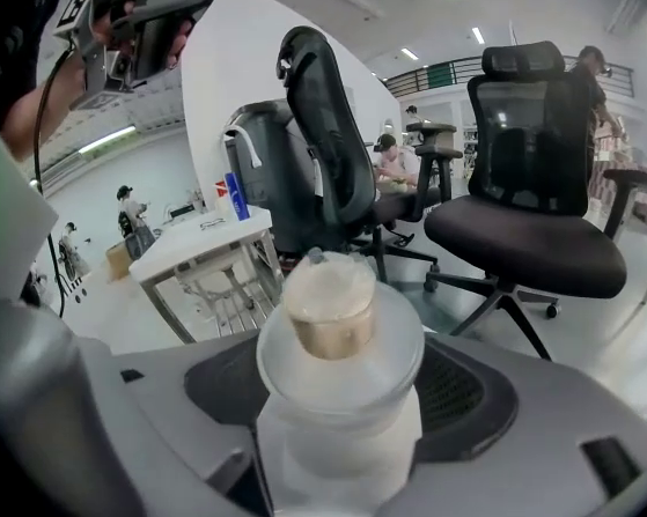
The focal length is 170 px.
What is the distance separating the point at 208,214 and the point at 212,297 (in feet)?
2.125

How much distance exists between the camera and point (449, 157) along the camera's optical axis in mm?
423

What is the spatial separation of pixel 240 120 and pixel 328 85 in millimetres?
728

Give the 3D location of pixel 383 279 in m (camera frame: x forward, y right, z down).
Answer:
(0.769, 0.273, 0.098)

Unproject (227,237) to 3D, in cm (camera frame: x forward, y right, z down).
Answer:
(57.0, -33.2, -6.8)

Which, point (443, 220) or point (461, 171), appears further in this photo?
point (461, 171)

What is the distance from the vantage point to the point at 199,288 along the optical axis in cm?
125.2

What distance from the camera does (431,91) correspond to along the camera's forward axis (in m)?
3.158

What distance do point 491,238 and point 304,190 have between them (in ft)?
3.070

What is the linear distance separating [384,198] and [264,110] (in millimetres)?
797

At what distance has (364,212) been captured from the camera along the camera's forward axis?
1.956ft

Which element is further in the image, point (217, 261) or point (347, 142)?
point (217, 261)

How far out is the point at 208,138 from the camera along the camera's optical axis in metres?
0.960

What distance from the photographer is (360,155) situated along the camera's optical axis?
520mm

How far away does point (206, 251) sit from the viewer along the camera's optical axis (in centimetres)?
55.1

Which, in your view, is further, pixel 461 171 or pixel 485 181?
pixel 461 171

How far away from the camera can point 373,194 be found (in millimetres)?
557
